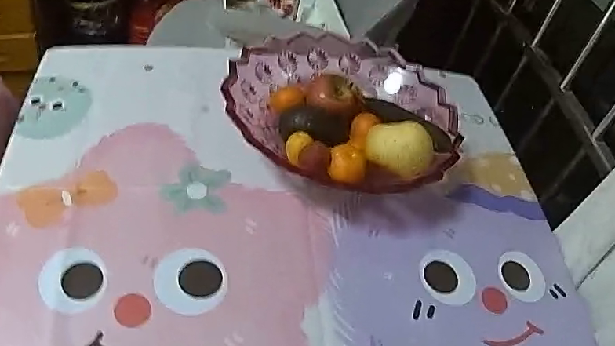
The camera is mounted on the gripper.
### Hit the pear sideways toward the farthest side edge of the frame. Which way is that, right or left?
Left.

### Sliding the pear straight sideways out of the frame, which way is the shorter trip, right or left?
Right.

